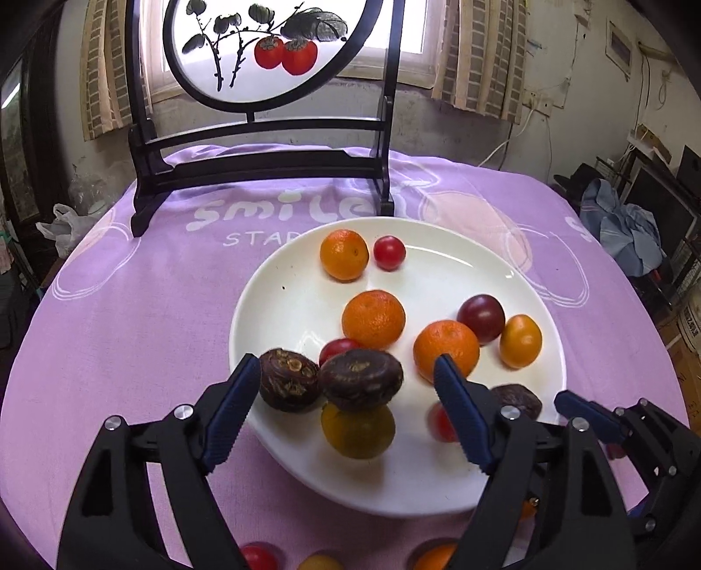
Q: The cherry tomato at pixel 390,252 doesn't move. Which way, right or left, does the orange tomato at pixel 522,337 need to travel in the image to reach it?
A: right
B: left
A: B
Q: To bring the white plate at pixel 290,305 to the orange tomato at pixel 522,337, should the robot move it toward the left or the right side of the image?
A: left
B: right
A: B
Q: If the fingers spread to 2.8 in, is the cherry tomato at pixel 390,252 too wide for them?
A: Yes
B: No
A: B
